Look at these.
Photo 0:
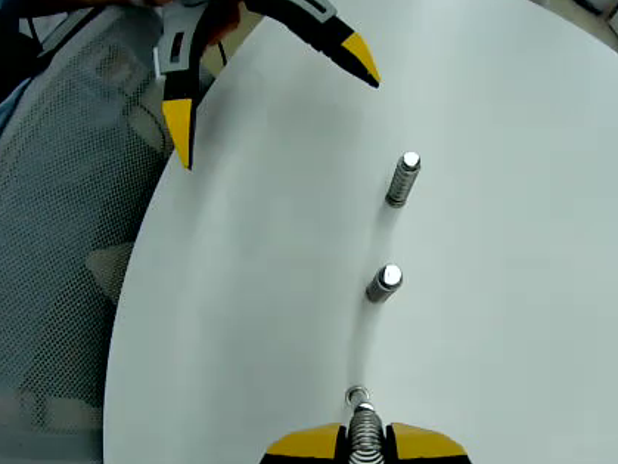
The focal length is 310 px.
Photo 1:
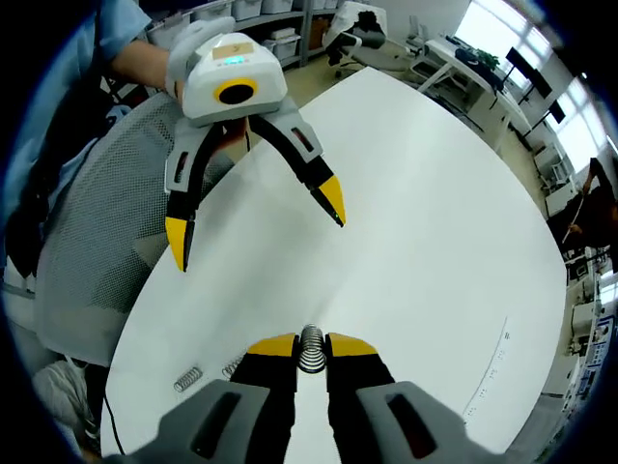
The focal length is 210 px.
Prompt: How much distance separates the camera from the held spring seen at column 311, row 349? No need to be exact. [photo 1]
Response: 0.10 m

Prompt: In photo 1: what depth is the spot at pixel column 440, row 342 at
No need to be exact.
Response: 0.23 m

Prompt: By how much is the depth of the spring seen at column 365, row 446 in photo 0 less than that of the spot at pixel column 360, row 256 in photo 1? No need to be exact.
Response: 0.17 m

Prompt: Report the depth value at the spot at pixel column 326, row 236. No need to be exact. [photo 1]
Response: 0.26 m

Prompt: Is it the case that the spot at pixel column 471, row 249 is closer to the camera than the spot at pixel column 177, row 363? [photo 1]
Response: no

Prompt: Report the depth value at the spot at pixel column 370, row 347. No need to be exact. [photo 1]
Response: 0.09 m

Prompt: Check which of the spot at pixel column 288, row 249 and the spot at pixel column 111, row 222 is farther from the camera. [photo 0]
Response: the spot at pixel column 111, row 222

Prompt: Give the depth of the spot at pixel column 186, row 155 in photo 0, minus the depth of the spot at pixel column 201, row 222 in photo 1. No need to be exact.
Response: -0.05 m

